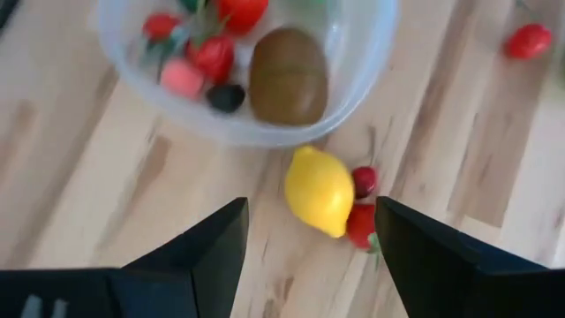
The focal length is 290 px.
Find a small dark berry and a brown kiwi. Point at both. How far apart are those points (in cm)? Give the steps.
Small dark berry: at (226, 97), depth ≈ 18.8 cm
Brown kiwi: at (288, 78), depth ≈ 16.4 cm
Offset across the image ≈ 4.1 cm
Depth offset = 18.8 - 16.4 = 2.4 cm
Straight-line distance = sqrt(offset across the image^2 + depth offset^2) = sqrt(4.1^2 + 2.4^2) = 4.8 cm
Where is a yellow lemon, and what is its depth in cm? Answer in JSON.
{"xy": [319, 192], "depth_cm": 16.9}
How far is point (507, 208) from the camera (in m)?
0.216
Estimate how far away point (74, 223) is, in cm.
19.9
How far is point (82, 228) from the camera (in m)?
0.199
